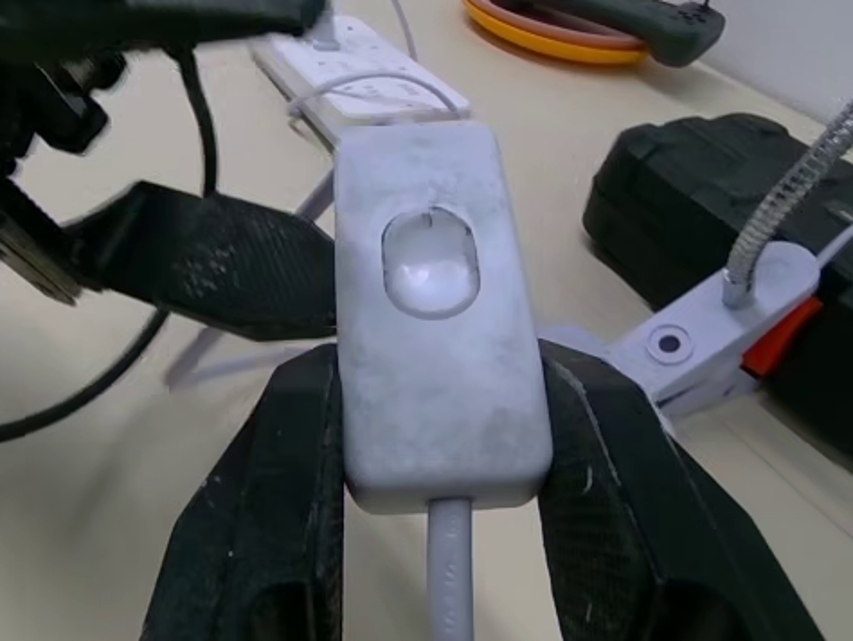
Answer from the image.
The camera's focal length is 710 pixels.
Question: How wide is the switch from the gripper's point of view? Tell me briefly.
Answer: The switch: about 2.4 cm.

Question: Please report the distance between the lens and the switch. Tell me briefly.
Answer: 8.9 cm.

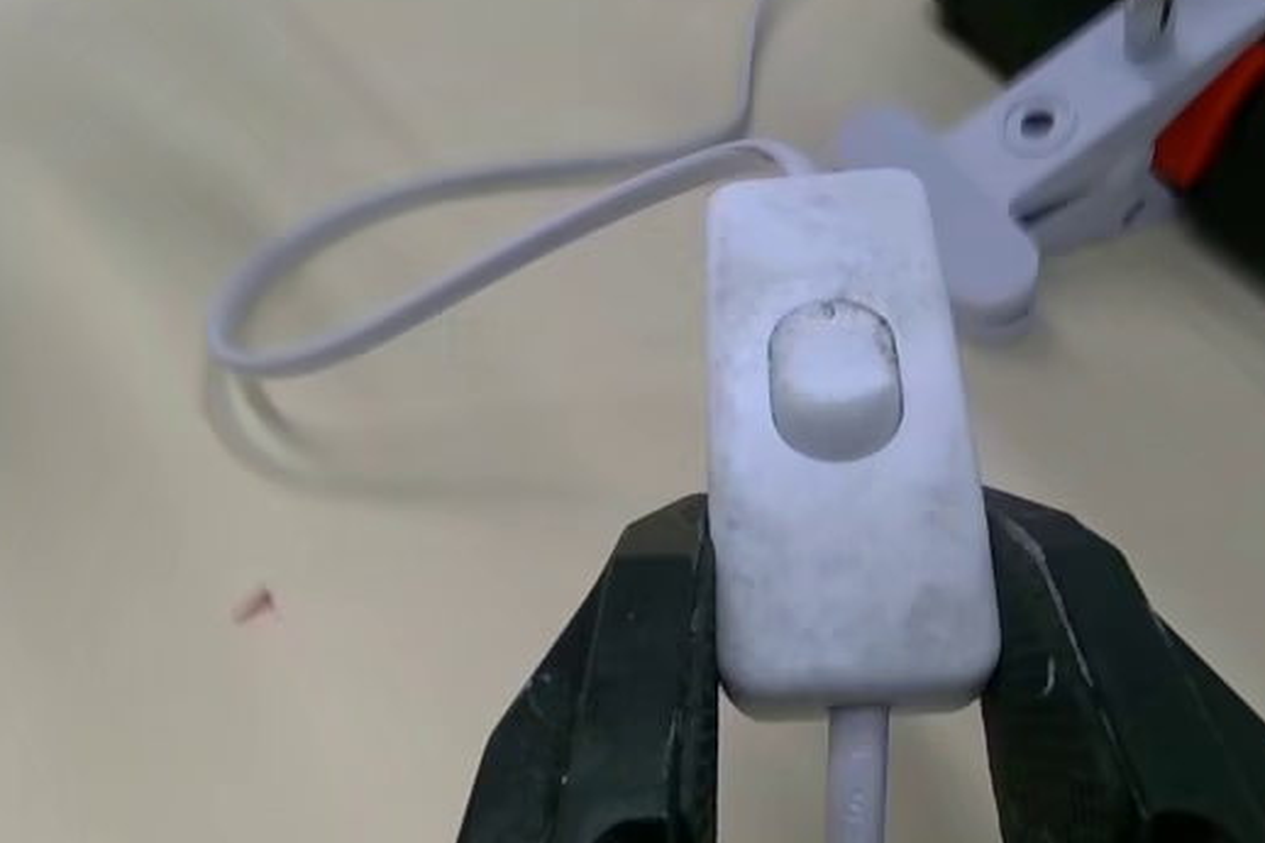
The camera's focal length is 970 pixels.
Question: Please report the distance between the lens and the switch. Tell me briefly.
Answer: 8.3 cm.

